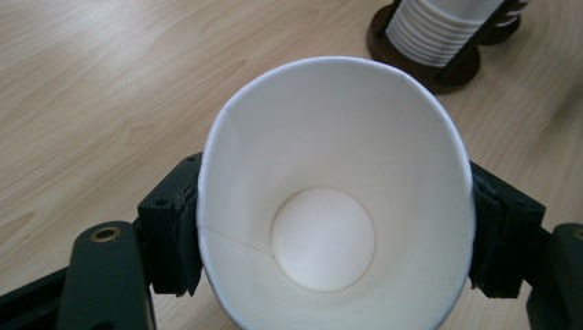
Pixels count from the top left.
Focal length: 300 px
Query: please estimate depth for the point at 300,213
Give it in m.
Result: Roughly 0.137 m from the viewpoint.
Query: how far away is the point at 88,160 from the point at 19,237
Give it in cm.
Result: Estimated: 5.4 cm.
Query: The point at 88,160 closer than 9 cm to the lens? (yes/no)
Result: no
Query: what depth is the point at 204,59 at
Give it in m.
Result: Depth: 0.239 m.
